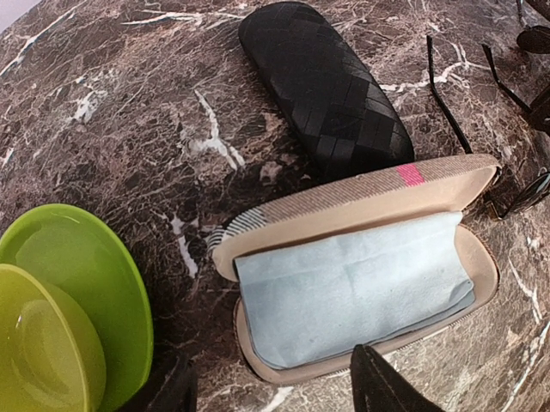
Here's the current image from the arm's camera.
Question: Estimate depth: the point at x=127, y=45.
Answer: 0.210 m

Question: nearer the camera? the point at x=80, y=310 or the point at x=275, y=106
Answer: The point at x=80, y=310

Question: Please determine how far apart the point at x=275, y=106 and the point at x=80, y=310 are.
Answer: 0.181 m

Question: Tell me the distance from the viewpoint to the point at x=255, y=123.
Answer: 0.191 m

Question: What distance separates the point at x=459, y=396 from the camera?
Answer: 0.149 m

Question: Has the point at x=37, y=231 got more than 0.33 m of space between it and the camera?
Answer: No

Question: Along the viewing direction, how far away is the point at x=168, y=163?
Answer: 0.185 m

